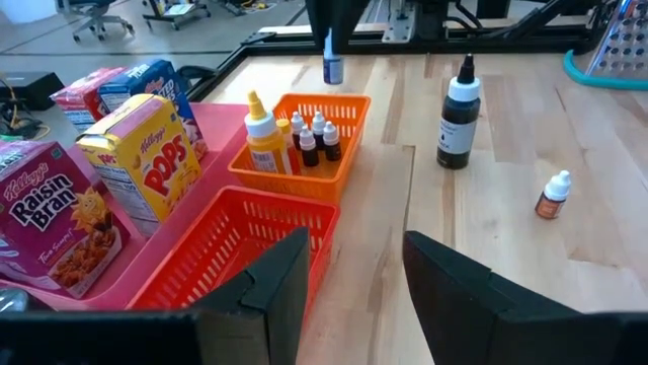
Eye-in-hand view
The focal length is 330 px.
Someone sees this photo directly on a screen. Which half, left or right, should they look at to find the black bottle @ <458, 117>?
[1] left [2] right
[2]

Suppose the dropper bottle @ <553, 195> gets bumped rightward in the photo. Does that move it toward the centre?
[1] yes [2] no
[2]

